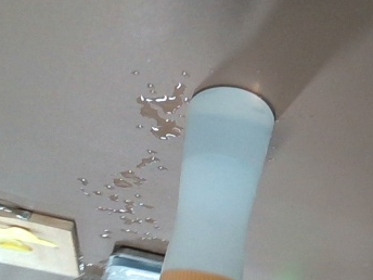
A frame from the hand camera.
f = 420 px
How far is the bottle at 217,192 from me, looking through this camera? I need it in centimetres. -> Roughly 28.0 centimeters.
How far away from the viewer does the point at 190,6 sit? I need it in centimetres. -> Roughly 26.2 centimeters.
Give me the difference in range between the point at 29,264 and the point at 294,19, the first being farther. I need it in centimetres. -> Roughly 65.2 centimeters.
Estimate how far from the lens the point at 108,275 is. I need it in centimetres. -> Roughly 78.0 centimeters.
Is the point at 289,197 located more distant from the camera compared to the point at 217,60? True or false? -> True.
